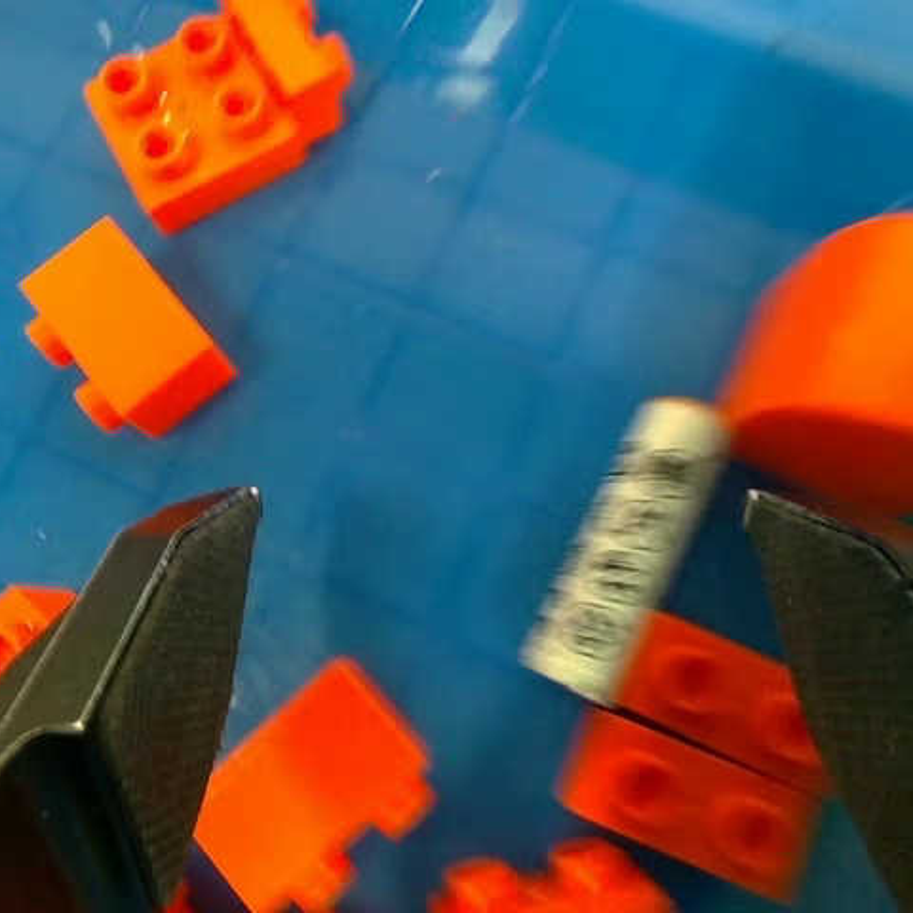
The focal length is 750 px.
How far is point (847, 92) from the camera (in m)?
0.14
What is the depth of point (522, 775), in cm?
11.6
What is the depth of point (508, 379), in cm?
13.3
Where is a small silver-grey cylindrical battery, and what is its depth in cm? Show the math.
Location: (626, 548)
Endpoints: (562, 686), (699, 401)
Apparent size = sqrt((699 - 562)^2 + (686 - 401)^2) = 316 px
Actual size: about 4.8 cm
Depth = focal length * actual size / apparent size = 750 * 4.8 / 316 = 11.4 cm
